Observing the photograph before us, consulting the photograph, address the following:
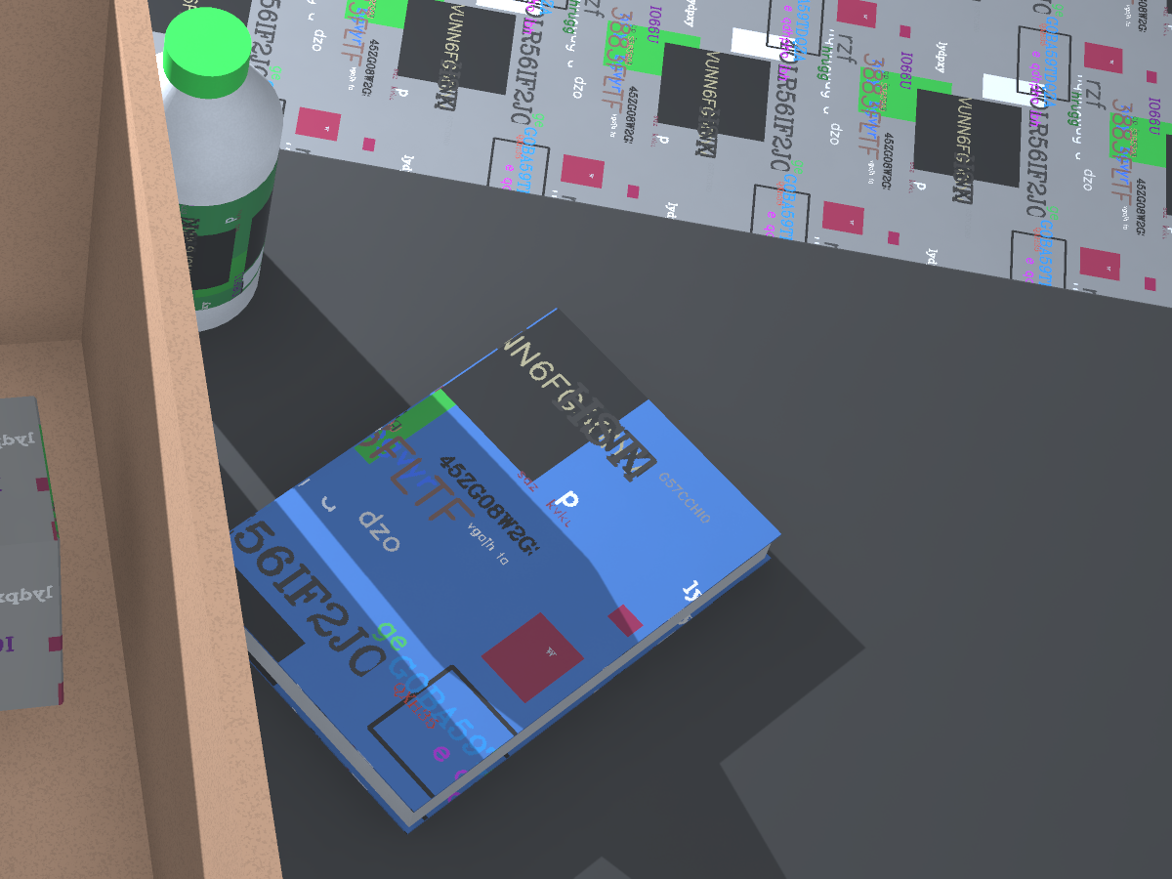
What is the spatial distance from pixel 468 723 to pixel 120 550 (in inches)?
5.34

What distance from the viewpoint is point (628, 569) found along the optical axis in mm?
1246

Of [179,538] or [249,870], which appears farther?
[179,538]

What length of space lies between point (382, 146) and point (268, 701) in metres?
1.08

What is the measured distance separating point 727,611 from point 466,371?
0.13 m

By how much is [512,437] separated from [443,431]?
2.5 cm

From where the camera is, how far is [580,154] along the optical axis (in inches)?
89.80

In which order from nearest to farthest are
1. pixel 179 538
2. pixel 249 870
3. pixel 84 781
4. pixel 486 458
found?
1. pixel 249 870
2. pixel 179 538
3. pixel 84 781
4. pixel 486 458

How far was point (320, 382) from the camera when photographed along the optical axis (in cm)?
128.8

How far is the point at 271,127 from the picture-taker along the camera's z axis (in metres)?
1.22

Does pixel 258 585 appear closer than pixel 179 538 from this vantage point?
No

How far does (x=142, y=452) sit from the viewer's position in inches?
43.68

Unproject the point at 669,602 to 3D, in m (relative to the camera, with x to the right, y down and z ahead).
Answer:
(0.030, 0.059, 1.242)

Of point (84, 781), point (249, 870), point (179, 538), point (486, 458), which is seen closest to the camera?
point (249, 870)

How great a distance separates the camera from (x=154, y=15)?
7.484 feet

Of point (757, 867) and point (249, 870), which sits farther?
point (757, 867)

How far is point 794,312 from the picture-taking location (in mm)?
1341

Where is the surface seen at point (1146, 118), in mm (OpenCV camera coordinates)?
(389, -223, 2380)

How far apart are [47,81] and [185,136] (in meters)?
0.07

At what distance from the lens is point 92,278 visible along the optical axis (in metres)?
1.22

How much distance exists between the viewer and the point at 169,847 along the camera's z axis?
1.12 metres

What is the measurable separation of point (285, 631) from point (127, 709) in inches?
2.42

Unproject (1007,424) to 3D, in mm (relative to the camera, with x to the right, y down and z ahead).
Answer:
(164, -6, 1331)
